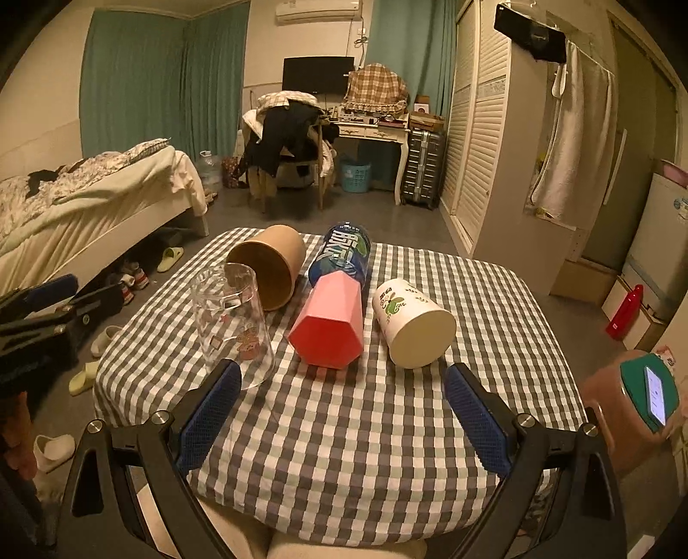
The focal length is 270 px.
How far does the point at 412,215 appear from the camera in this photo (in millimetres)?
2103

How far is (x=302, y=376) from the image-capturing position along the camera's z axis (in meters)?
0.24

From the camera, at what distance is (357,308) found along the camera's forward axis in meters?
0.26

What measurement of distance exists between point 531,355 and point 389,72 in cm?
268.4

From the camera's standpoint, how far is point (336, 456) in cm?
17.8

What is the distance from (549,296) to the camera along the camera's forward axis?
1277 mm

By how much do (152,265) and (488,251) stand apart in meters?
1.88

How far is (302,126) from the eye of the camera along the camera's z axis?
1.36 metres

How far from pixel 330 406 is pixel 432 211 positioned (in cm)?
230.2

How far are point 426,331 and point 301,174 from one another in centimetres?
234.7

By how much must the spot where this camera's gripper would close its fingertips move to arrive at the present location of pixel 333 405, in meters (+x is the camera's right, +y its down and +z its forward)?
(-0.010, 0.065, 0.087)

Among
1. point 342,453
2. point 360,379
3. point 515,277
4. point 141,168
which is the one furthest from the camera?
point 141,168

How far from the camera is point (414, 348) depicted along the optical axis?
0.24 m

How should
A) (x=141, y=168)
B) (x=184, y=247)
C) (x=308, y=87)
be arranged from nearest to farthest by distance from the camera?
(x=141, y=168), (x=184, y=247), (x=308, y=87)

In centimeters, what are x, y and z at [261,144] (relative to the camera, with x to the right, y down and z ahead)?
(-52.9, -92.0, 144.7)

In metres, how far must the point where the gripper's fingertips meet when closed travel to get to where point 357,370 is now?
0.13

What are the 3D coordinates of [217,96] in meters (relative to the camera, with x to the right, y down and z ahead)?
(-1.572, -2.377, 2.357)

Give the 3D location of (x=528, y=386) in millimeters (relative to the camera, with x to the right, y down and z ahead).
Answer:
(209, 110, 234)

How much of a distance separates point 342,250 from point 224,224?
1755mm

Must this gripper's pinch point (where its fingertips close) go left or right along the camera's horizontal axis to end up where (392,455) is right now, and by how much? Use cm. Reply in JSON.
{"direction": "right", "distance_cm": 3.8}

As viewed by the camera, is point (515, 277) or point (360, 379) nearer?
point (360, 379)

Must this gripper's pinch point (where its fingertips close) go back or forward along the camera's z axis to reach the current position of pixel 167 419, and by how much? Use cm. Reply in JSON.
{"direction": "back", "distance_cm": 6.8}

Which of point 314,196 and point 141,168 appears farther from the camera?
point 314,196

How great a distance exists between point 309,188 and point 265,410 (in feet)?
8.25

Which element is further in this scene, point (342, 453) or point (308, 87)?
point (308, 87)

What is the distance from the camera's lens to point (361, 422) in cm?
20.5

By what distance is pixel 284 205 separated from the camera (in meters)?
2.08
